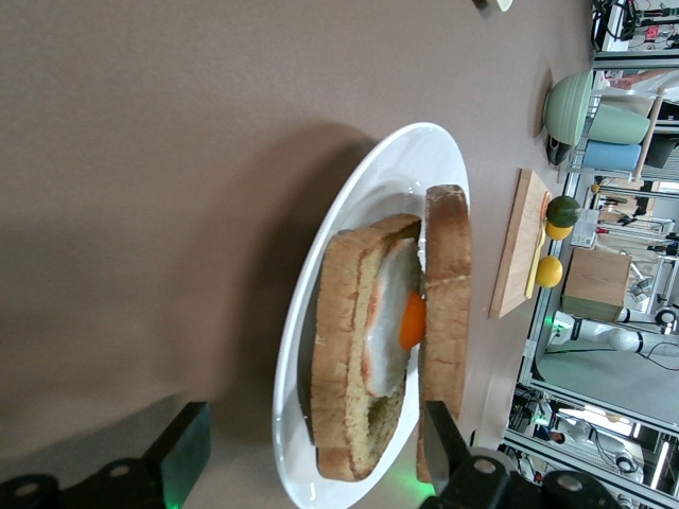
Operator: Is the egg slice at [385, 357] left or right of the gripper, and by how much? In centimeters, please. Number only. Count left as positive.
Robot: -3
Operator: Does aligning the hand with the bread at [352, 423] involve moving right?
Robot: Yes.
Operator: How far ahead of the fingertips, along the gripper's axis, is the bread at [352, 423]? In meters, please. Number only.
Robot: 0.02
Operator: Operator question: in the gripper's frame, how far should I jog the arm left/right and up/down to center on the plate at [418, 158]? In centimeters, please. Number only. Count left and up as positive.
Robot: (-5, 11)
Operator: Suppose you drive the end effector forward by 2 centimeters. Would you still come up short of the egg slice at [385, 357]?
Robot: Yes.
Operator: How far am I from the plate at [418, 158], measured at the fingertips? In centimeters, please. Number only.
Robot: 15
